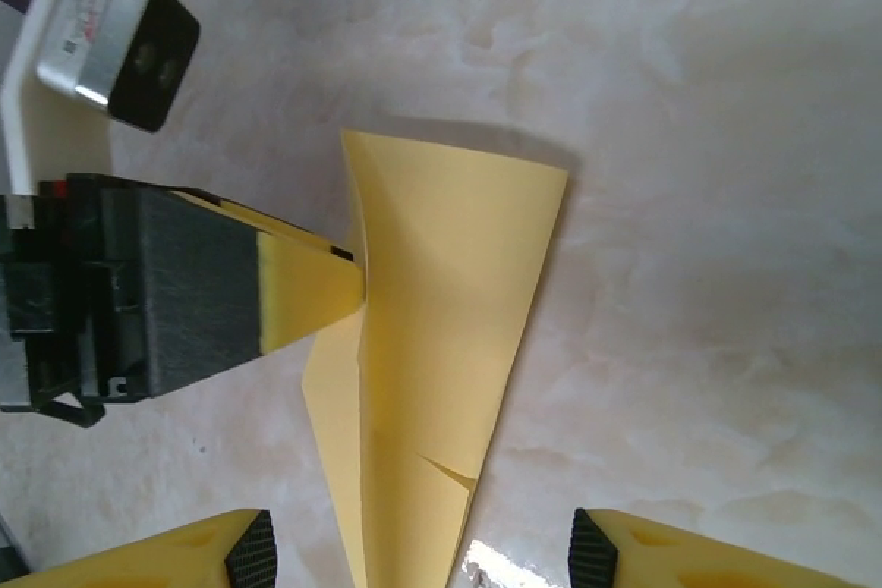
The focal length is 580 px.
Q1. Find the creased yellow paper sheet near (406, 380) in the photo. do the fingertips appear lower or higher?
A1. Lower.

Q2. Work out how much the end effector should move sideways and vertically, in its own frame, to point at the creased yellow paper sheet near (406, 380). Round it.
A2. Left 0.01 metres, then down 0.04 metres.

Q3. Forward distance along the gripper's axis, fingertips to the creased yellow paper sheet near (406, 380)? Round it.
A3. Roughly 0.11 metres.

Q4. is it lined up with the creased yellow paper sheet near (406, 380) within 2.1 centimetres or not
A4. nope

